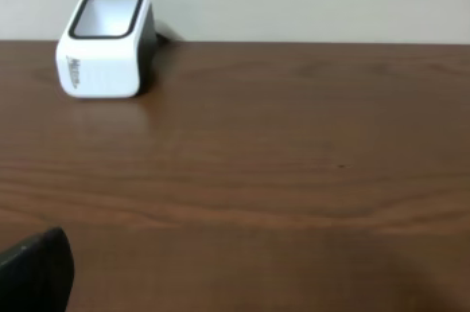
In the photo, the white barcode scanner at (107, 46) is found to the left of the gripper.
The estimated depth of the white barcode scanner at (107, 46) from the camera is 18 in.
